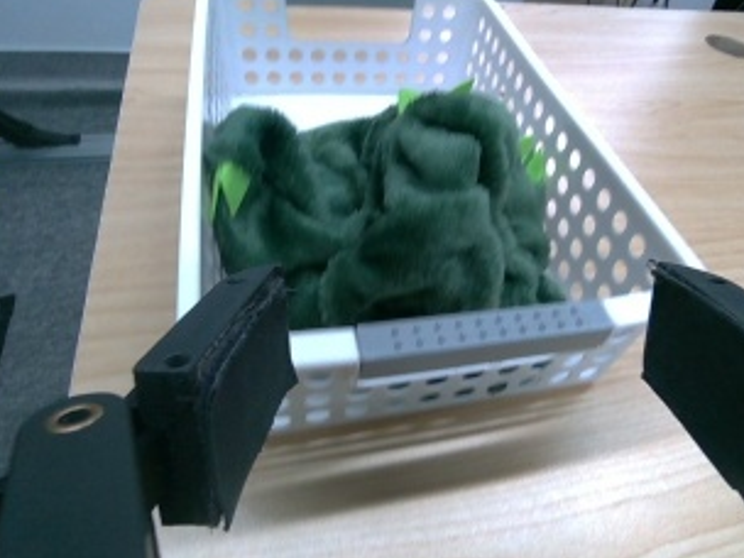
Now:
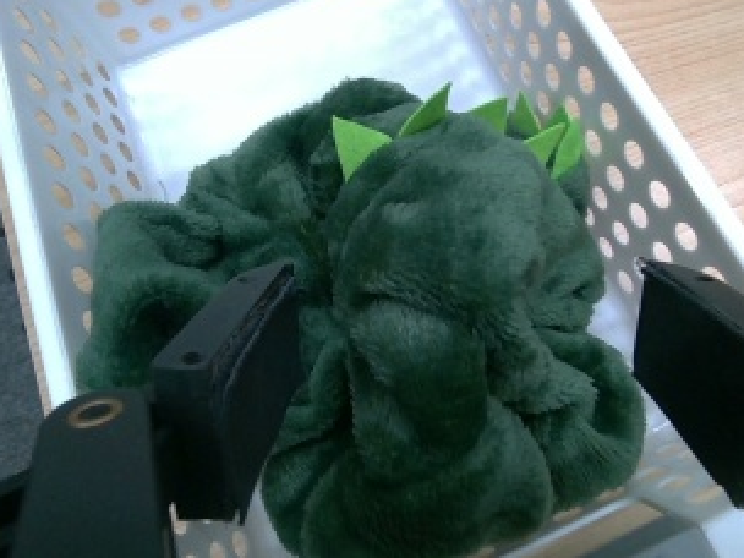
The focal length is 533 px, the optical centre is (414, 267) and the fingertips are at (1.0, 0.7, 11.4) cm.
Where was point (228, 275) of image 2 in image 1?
[286, 191]
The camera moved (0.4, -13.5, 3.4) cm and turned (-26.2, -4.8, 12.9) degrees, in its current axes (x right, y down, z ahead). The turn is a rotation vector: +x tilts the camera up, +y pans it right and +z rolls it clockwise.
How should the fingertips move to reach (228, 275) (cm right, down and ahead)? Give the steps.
In image 1: (286, 191)
Lens distortion: small
Corrected for the turn = (286, 191) rotated by (26.2, 4.8, -12.9) degrees = (268, -56)
Parallax in y = -56 - 275 = -331 px
Pixels from centre = -56 - 267 = -323 px
Depth = (focal length * move down - pixels from centre * move ahead) / parallax = (533 * (-13.5) - (-323) * 3.4) / (-331) = (-7195.5 - (-1098.2)) / (-331) = -6097.3 / (-331) = 18.4 cm
Right of the camera = (x - centre x) * depth / focal length = (228 - 414) * 18.4 / 533 = -6.4 cm
Down from the camera = (y - centre y) * depth / focal length = (275 - 267) * 18.4 / 533 = 0.3 cm
Offset = (right, down, depth) - fingertips = (-6.4, 0.3, 18.4) - (1.0, 0.7, 11.4) = (-7.4, -0.4, 7.0) cm
Between the fingers? no
